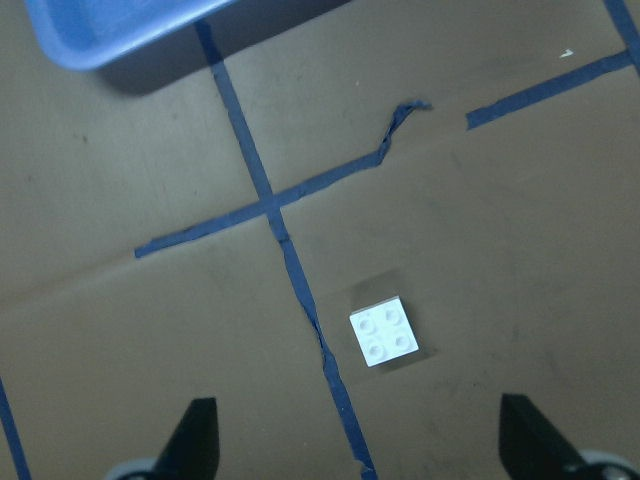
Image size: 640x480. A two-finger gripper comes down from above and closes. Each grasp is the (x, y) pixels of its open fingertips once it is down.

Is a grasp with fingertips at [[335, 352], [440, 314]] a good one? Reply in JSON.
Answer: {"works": true}

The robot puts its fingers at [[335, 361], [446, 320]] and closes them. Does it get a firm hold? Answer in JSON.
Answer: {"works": true}

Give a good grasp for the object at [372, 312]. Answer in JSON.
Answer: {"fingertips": [[344, 343], [426, 313]]}

